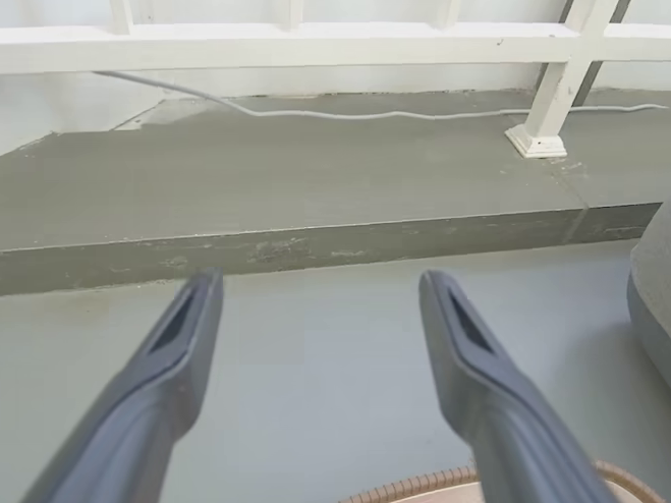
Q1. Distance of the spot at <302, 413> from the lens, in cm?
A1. approximately 53.0 cm

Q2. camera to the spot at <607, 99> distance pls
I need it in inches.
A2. approximately 38.3 in

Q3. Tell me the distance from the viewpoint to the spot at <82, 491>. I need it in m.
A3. approximately 0.060 m

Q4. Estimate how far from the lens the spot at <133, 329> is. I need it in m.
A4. approximately 0.587 m

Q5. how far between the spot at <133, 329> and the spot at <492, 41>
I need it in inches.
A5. approximately 22.9 in

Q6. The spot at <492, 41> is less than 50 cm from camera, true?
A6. no

